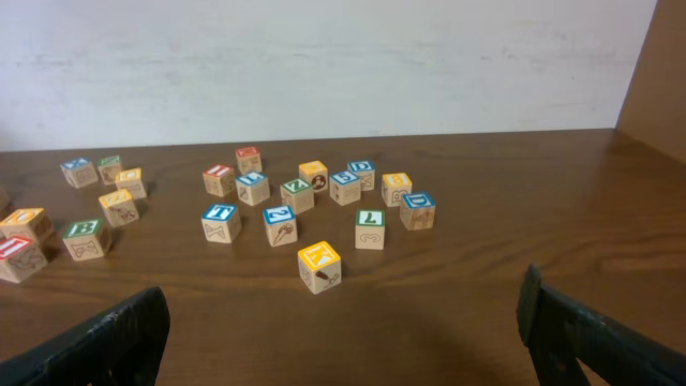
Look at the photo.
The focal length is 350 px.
Before grasping the block at (317, 257), does the gripper need to go left? Reply YES or NO.
YES.
Measure how far the umbrella-marked cube at (418, 207) is from the gripper's fingertips.
296 millimeters.
find the forward offset of the block at (317, 257) from the fingertips along the gripper's axis
184 millimeters.
